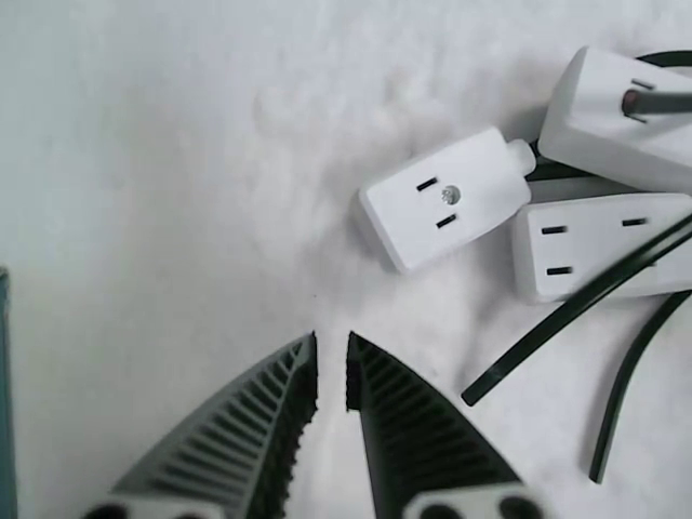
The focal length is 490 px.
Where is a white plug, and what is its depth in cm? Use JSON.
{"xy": [455, 194], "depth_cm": 12.6}
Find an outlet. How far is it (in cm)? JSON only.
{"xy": [642, 151], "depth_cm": 11.9}
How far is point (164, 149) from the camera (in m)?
0.163
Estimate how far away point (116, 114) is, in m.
0.166
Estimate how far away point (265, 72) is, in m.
0.158
